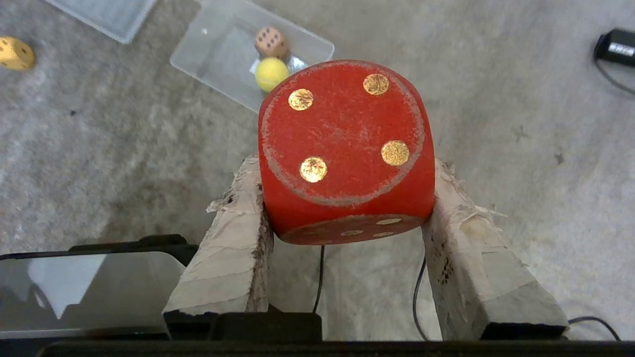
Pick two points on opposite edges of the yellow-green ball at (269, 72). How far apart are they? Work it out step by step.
Actual span: about 6.4 cm
Opposite edges: (257, 83), (283, 61)
Apparent span = sqrt((283 - 257)^2 + (83 - 61)^2) = 34 px
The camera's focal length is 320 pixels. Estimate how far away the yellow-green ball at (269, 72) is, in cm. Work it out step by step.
Depth = focal length * actual span / apparent span = 320 * 6.4 / 34 = 60.2 cm
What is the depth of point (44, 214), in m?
0.664
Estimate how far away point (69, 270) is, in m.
0.390
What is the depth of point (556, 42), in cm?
61.0
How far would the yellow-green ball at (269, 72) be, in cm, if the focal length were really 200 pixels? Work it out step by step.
Depth = focal length * actual span / apparent span = 200 * 6.4 / 34 = 37.6 cm
